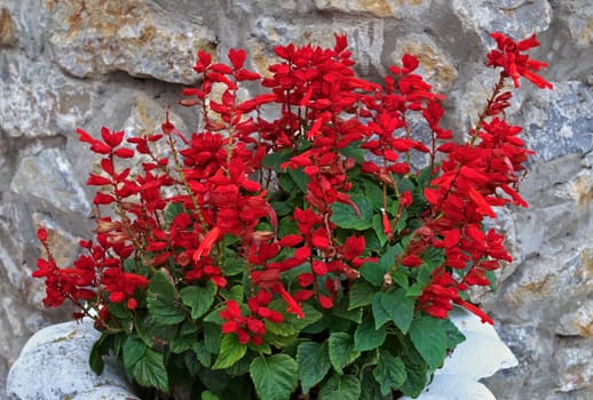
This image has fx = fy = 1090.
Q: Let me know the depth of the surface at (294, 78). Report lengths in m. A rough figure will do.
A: 1.3 meters
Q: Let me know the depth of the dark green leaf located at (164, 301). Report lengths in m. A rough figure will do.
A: 1.2 meters
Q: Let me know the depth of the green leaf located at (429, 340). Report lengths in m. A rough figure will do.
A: 1.2 meters
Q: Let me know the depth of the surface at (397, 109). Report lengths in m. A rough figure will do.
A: 1.4 meters
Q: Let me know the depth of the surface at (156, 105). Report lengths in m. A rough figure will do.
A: 1.7 meters
